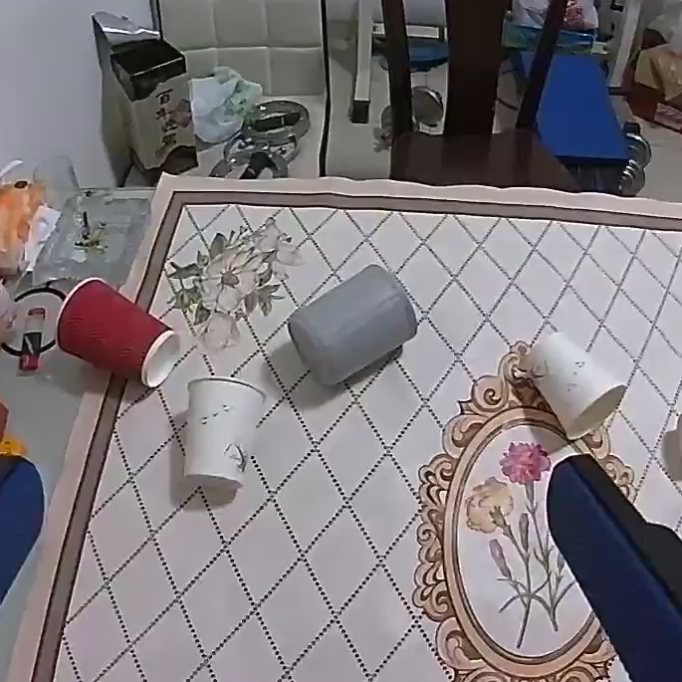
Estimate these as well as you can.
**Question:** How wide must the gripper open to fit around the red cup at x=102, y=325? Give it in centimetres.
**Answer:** 7.3

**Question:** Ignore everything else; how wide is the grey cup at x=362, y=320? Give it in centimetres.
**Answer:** 7.8

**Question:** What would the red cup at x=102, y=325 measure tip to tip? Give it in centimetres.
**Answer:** 13.0

